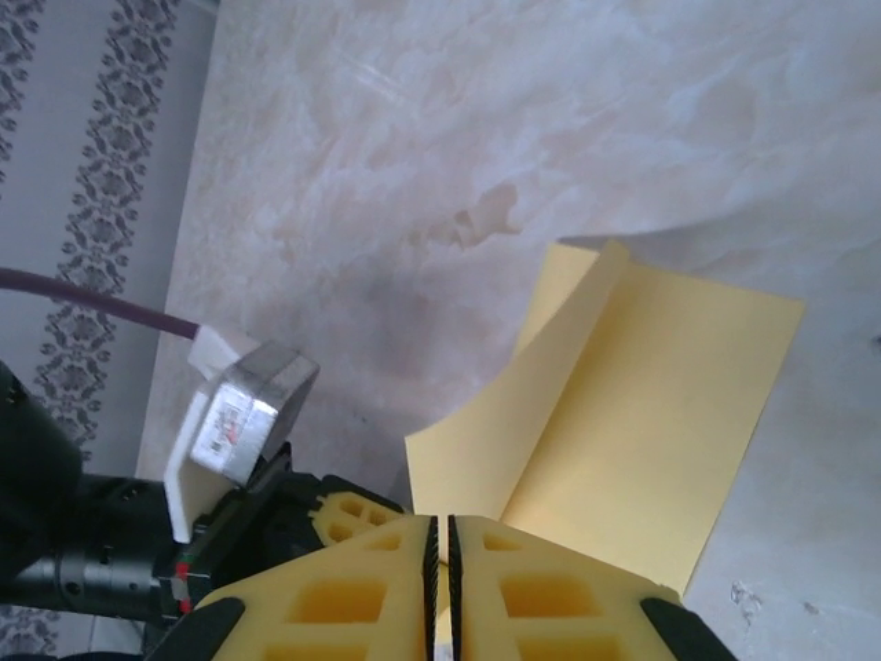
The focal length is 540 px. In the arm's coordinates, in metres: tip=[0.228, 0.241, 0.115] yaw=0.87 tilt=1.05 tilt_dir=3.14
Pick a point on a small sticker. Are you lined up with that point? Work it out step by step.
Small sticker: pixel (218, 434)
Going straight down, the gripper lands at: (706, 517)
Error right in the picture ~ -0.116 m
Error up in the picture ~ 0.028 m
Picture right, in the arm's axes = (cos(yaw), sin(yaw)) = (cos(0.87), sin(0.87)) = (0.645, 0.764)
Picture up, in the arm's axes = (-sin(yaw), cos(yaw)) = (-0.764, 0.645)
Move = error right * picture right + error up * picture up = -0.116 * (0.645, 0.764) + 0.028 * (-0.764, 0.645) = (-0.096, -0.071) m
New position = tip + move = (0.228, 0.241) + (-0.096, -0.071) = (0.132, 0.170) m
Distance to move = sqrt((-0.096)**2 + (-0.071)**2) = 0.119 m
Lined up (within 0.02 m)? 0.119 >= 0.02, so no
